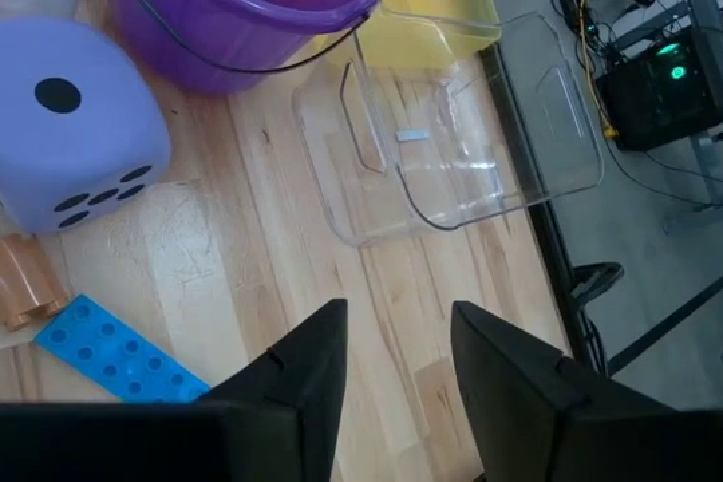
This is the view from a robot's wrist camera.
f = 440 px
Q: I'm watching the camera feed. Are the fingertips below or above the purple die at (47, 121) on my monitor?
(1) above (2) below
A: 2
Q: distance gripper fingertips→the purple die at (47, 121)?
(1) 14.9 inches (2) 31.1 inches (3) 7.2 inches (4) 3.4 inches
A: 3
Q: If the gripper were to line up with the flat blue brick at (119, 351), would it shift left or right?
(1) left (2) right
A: 1
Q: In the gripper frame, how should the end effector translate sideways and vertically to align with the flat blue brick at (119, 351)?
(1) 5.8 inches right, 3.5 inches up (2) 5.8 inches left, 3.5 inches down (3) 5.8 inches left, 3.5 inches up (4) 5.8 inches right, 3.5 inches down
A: 2
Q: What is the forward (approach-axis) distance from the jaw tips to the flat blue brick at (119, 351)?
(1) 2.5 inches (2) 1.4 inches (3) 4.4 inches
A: 3
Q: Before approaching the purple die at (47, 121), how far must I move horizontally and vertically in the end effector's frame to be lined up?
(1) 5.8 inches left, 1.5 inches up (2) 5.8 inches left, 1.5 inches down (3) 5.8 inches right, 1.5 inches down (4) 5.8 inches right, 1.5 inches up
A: 1
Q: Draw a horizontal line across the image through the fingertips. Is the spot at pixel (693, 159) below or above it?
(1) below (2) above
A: 2
